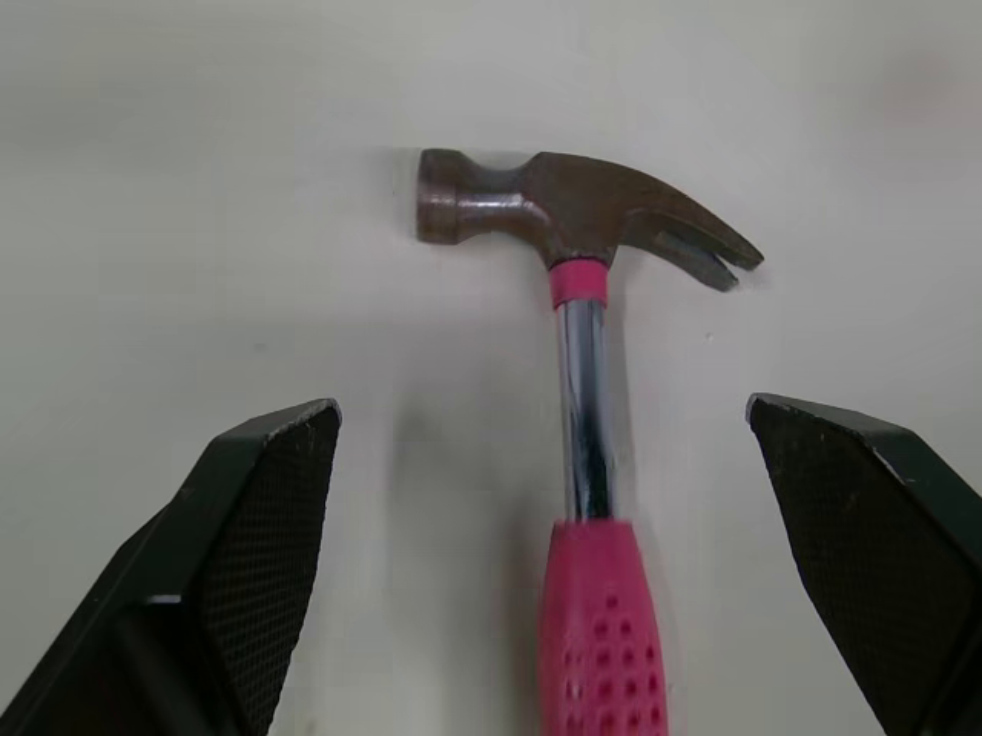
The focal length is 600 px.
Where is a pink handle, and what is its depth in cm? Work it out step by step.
Pixel: (602, 675)
Edges: (540, 627), (655, 627)
Size in pixels = 655 - 540 = 115 px
Real size ≈ 2.1 cm
Distance from the camera = focal length × real size / size in pixels = 600 × 2.1 / 115 = 11.0 cm
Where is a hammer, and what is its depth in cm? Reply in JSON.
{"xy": [571, 206], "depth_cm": 13.2}
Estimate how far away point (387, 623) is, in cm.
10.9
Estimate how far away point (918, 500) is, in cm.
6.3
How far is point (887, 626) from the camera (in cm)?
6.8
